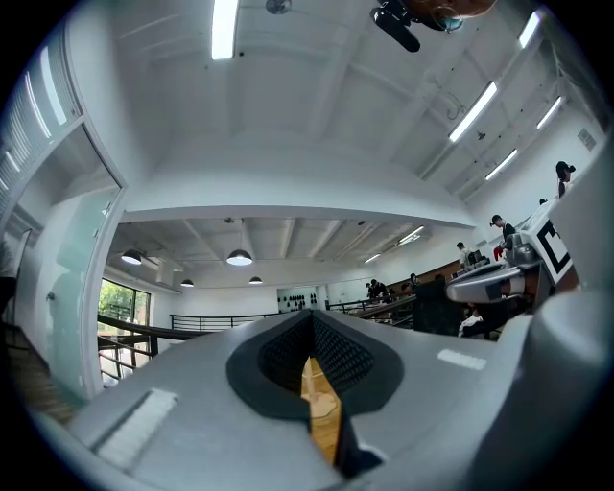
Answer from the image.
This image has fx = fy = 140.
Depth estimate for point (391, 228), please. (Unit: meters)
around 5.39 meters

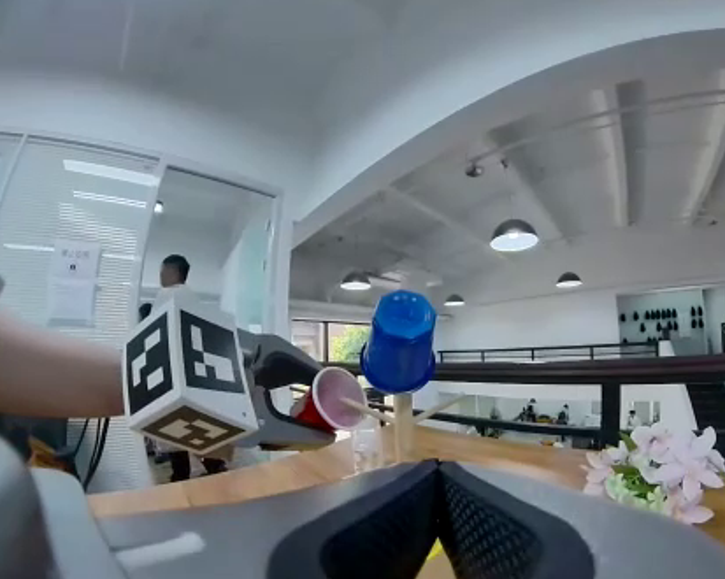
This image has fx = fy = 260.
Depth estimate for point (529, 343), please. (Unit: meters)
around 5.67 meters

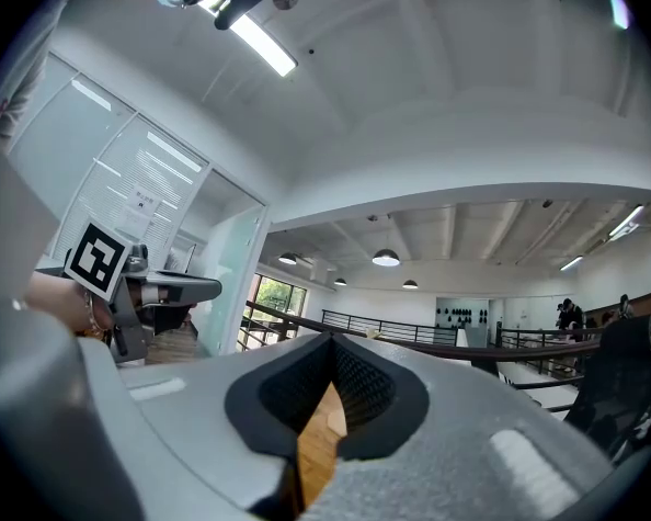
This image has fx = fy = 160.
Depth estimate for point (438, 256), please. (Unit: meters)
around 5.50 meters

